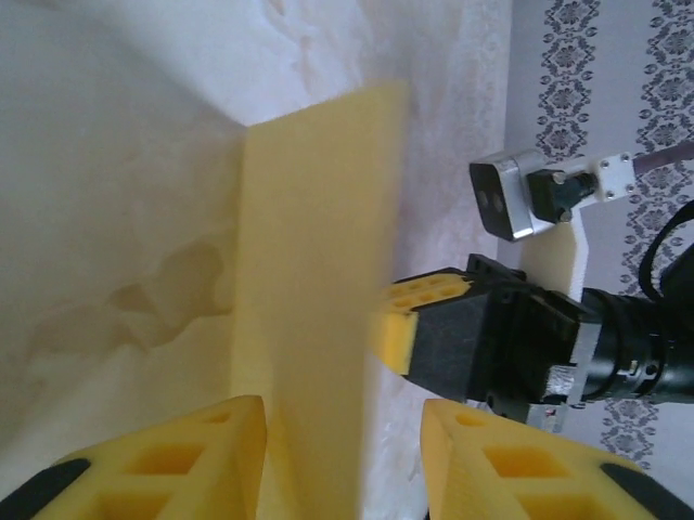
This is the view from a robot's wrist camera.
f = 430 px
Operator: What's the depth of pixel 105,105 in this frame (mm)? A rough figure will do.
Robot: 102 millimetres
Operator: Of pixel 251,265 and pixel 117,470, which sits deeper in the scene?
Robot: pixel 251,265
Operator: Depth comparison between pixel 619,449 and pixel 230,437: which is farther?
Robot: pixel 619,449
Operator: Is pixel 407,196 nearer the camera than pixel 579,482, or is it the reverse?
Robot: pixel 579,482
Operator: Find the real distance, not the image one, between pixel 117,470 and pixel 407,196. I need it in mm. A rough figure will do.
Robot: 249 millimetres
